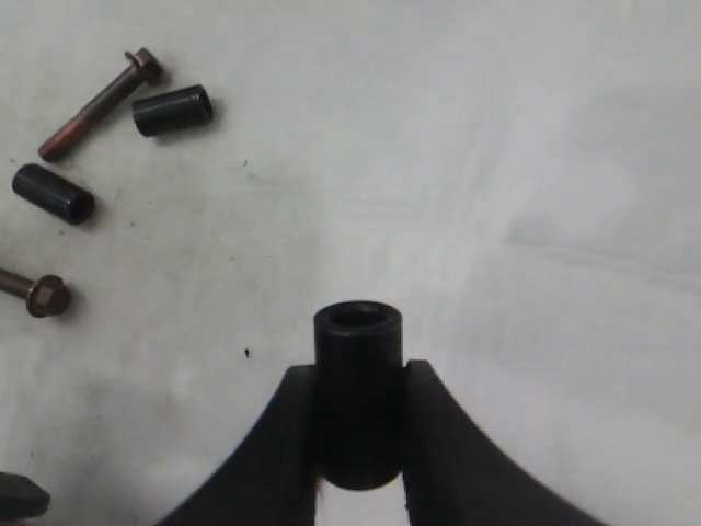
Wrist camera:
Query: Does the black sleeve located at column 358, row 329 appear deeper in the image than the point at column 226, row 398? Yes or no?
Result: No
